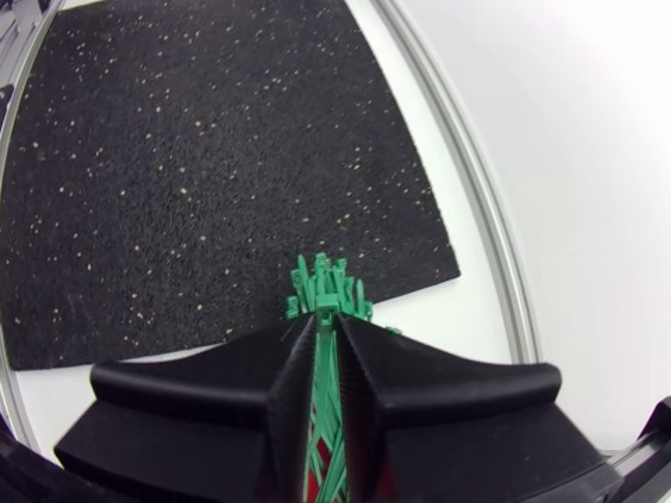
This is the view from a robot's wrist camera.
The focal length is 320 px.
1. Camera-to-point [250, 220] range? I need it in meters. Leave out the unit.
0.335
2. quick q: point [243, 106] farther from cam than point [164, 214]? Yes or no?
yes
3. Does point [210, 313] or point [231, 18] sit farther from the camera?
point [231, 18]
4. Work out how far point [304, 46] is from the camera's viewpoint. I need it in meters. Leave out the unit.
0.427
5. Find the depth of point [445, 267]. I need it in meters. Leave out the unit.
0.412
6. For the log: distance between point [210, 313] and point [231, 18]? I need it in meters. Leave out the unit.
0.453
